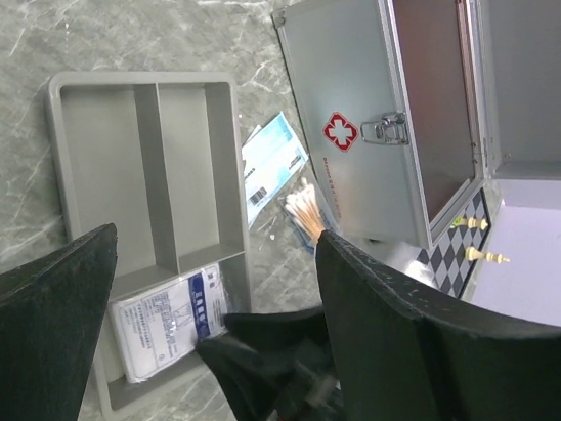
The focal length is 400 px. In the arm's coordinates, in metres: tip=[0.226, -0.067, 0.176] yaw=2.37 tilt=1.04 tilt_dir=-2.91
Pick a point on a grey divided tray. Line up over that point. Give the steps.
Grey divided tray: at (146, 176)
Spot straight below the gripper: (78, 205)
Offset right in the image ≈ 0.065 m
Offset up in the image ≈ 0.017 m
Image right, in the arm's axes = (cos(yaw), sin(yaw)) = (cos(2.37), sin(2.37)) = (-0.717, 0.697)
Image up, in the arm's axes = (-sin(yaw), cos(yaw)) = (-0.697, -0.717)
Move = offset right × image right + offset up × image up = 0.065 × (-0.717, 0.697) + 0.017 × (-0.697, -0.717) = (-0.058, 0.033) m
Target = tip + move = (0.226, -0.067) + (-0.058, 0.033) = (0.168, -0.034) m
Length of the move = √((-0.058)² + 0.033²) = 0.067 m
Lined up before the move (within 0.02 m)? 0.067 ≥ 0.02, so no
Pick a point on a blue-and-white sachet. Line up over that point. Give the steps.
Blue-and-white sachet: at (272, 171)
Spot straight below the gripper: (78, 205)
Offset right in the image ≈ 0.198 m
Offset up in the image ≈ 0.021 m
Image right, in the arm's axes = (cos(yaw), sin(yaw)) = (cos(2.37), sin(2.37)) = (-0.717, 0.697)
Image up, in the arm's axes = (-sin(yaw), cos(yaw)) = (-0.697, -0.717)
Move = offset right × image right + offset up × image up = 0.198 × (-0.717, 0.697) + 0.021 × (-0.697, -0.717) = (-0.157, 0.123) m
Target = tip + move = (0.226, -0.067) + (-0.157, 0.123) = (0.069, 0.056) m
Length of the move = √((-0.157)² + 0.123²) = 0.199 m
Lined up before the move (within 0.02 m)? 0.199 ≥ 0.02, so no
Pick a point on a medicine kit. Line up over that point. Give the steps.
Medicine kit: at (346, 94)
Spot straight below the gripper: (78, 205)
Offset right in the image ≈ 0.237 m
Offset up in the image ≈ 0.092 m
Image right, in the arm's axes = (cos(yaw), sin(yaw)) = (cos(2.37), sin(2.37)) = (-0.717, 0.697)
Image up, in the arm's axes = (-sin(yaw), cos(yaw)) = (-0.697, -0.717)
Move = offset right × image right + offset up × image up = 0.237 × (-0.717, 0.697) + 0.092 × (-0.697, -0.717) = (-0.234, 0.099) m
Target = tip + move = (0.226, -0.067) + (-0.234, 0.099) = (-0.008, 0.032) m
Length of the move = √((-0.234)² + 0.099²) = 0.254 m
Lined up before the move (within 0.02 m)? 0.254 ≥ 0.02, so no
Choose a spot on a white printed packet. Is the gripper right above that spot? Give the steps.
White printed packet: at (162, 322)
Spot straight below the gripper: (78, 205)
Offset right in the image ≈ 0.066 m
Offset up in the image ≈ -0.094 m
Image right, in the arm's axes = (cos(yaw), sin(yaw)) = (cos(2.37), sin(2.37)) = (-0.717, 0.697)
Image up, in the arm's axes = (-sin(yaw), cos(yaw)) = (-0.697, -0.717)
Move = offset right × image right + offset up × image up = 0.066 × (-0.717, 0.697) + (-0.094) × (-0.697, -0.717) = (0.018, 0.113) m
Target = tip + move = (0.226, -0.067) + (0.018, 0.113) = (0.244, 0.046) m
Length of the move = √(0.018² + 0.113²) = 0.114 m
Lined up (within 0.02 m)? 0.114 ≥ 0.02, so no
